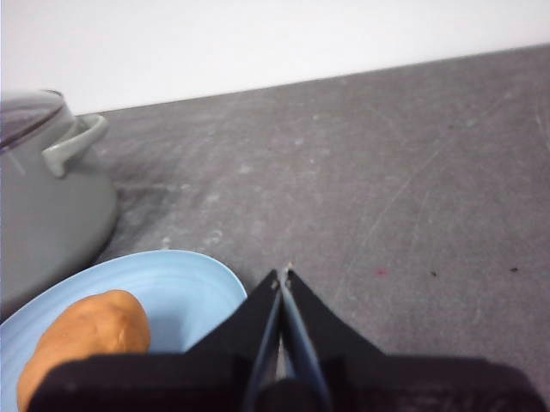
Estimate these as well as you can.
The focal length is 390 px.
what depth is pixel (149, 167) at
=> Seen from the camera, pixel (149, 167) lies at a depth of 21.2 in.
Relative to pixel (168, 274), how far back does pixel (148, 27) sit?
=> The additional distance from the camera to pixel (148, 27), beyond pixel (168, 274), is 15.4 in.
Can you tell how far pixel (75, 56) is from the camera?
=> The photo places pixel (75, 56) at a depth of 30.2 in.
How much farther off is pixel (375, 193) than pixel (444, 227)?
=> Behind pixel (444, 227), at a greater camera distance, sits pixel (375, 193), by 2.5 in.
